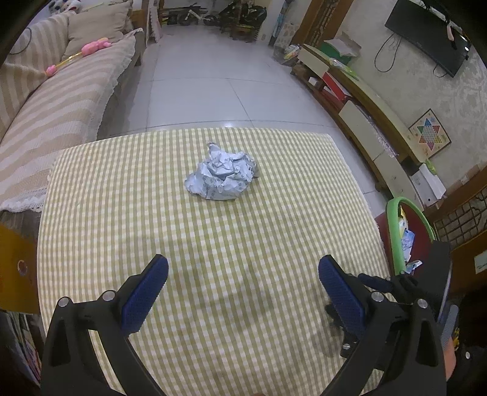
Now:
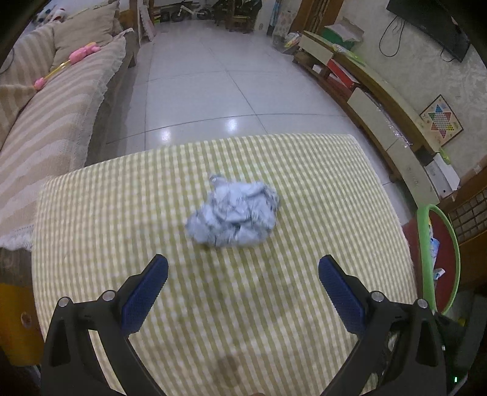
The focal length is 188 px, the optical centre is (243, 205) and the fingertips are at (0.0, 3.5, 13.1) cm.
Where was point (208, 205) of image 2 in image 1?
[204, 163]
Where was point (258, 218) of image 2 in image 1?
[239, 171]
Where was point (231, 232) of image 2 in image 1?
[219, 182]
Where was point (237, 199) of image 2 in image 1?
[225, 159]
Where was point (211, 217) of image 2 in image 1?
[206, 170]
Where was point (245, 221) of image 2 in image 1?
[230, 174]
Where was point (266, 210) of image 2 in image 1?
[245, 168]
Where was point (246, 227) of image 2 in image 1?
[230, 177]
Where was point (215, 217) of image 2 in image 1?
[208, 170]
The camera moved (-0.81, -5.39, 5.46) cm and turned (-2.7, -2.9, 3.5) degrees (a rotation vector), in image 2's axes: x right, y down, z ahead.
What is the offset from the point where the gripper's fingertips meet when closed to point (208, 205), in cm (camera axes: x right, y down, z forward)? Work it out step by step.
Match in image 1: (204, 163)
Lens distortion: small
With the camera's turn undone = (204, 163) rotated by (2.7, 2.9, -3.5) degrees = (211, 156)
Disparity in y = 156 - 205 = -49 px
Pixels from centre = 156 - 205 = -49 px
Depth = (focal length * move down - pixels from centre * move ahead) / disparity = (188 * (-5.39) - (-49) * 5.46) / (-49) = (-1013.32 - (-267.54)) / (-49) = -745.78 / (-49) = 15.2 cm
Right of the camera = (x - centre x) * depth / focal length = (208 - 243) * 15.2 / 188 = -2.8 cm
Down from the camera = (y - centre y) * depth / focal length = (205 - 205) * 15.2 / 188 = 0.0 cm
From the fingertips = (right, down, depth) - fingertips = (-2.8, 0.0, 15.2) - (0.0, 3.5, 13.1) = (-2.8, -3.5, 2.1) cm
Would the fingertips close on that exact spot? no
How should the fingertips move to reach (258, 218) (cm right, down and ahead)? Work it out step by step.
Match in image 1: (239, 171)
Lens distortion: small
With the camera's turn undone = (239, 171) rotated by (2.7, 2.9, -3.5) degrees = (246, 162)
Disparity in y = 162 - 218 = -56 px
Pixels from centre = 162 - 205 = -43 px
Depth = (focal length * move down - pixels from centre * move ahead) / disparity = (188 * (-5.39) - (-43) * 5.46) / (-56) = (-1013.32 - (-234.78)) / (-56) = -778.54 / (-56) = 13.9 cm
Right of the camera = (x - centre x) * depth / focal length = (258 - 243) * 13.9 / 188 = 1.1 cm
Down from the camera = (y - centre y) * depth / focal length = (218 - 205) * 13.9 / 188 = 1.0 cm
From the fingertips = (right, down, depth) - fingertips = (1.1, 1.0, 13.9) - (0.0, 3.5, 13.1) = (1.1, -2.5, 0.8) cm
Would the fingertips close on that exact spot? no
